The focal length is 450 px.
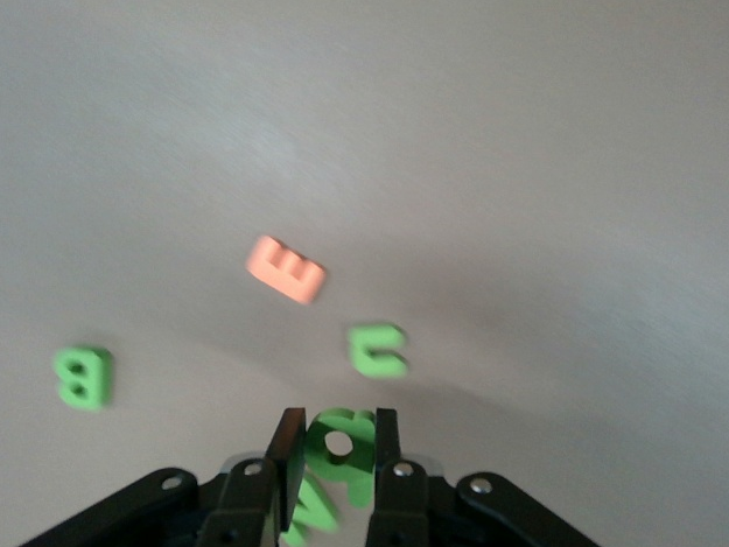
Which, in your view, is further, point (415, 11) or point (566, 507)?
point (566, 507)

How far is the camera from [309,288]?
0.22m

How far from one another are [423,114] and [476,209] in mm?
50

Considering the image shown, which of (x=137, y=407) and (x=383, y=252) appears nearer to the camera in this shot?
(x=383, y=252)

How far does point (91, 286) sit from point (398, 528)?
0.694ft

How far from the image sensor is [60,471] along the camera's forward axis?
0.25 metres

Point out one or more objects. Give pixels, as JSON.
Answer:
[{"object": "green letter", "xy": [336, 443]}]

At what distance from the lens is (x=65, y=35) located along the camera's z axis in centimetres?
21.9

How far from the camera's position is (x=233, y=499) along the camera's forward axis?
108 millimetres

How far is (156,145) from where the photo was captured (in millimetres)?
222

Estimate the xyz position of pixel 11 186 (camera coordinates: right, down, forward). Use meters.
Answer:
(-0.181, -0.045, 0.231)

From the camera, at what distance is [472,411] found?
8.83 inches

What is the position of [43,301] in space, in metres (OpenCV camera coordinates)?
(-0.169, 0.015, 0.237)

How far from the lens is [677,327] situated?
211 millimetres

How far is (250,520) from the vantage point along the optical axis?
0.306 ft

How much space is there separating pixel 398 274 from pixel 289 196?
6.5 centimetres

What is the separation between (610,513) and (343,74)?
0.25 metres

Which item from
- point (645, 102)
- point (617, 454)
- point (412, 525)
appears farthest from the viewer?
point (617, 454)
